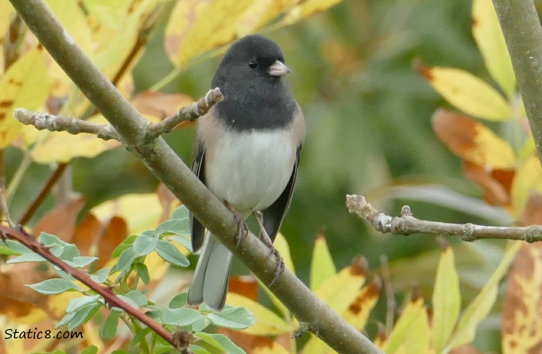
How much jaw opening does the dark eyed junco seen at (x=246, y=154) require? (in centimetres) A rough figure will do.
5 cm
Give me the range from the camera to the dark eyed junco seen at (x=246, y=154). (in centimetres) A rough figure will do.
53 cm
